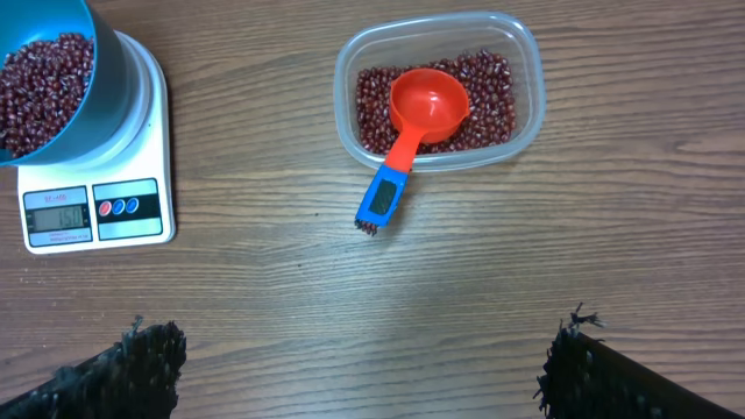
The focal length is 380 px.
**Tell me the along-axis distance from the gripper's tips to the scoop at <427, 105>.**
approximately 26.9 centimeters

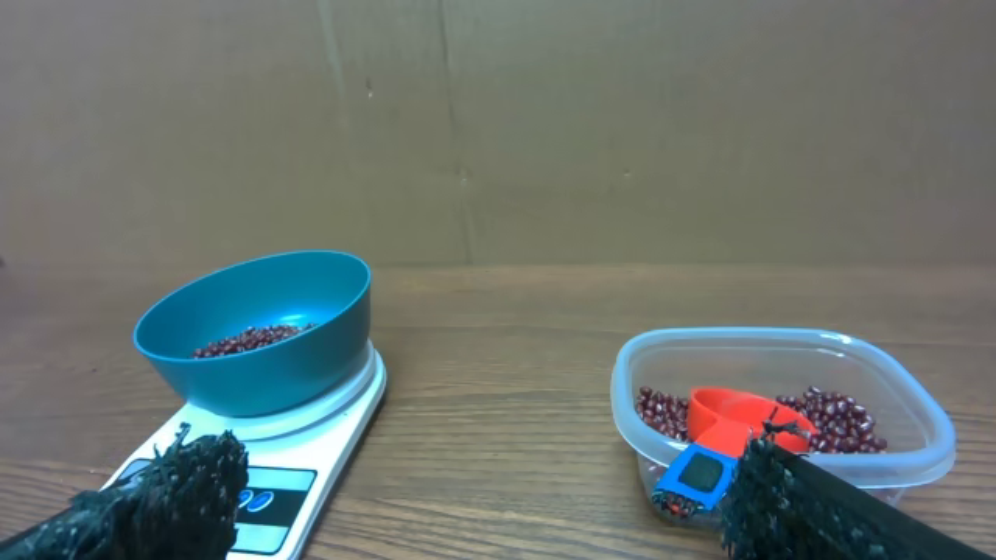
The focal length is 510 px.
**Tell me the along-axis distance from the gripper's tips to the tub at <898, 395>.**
approximately 15.1 centimeters

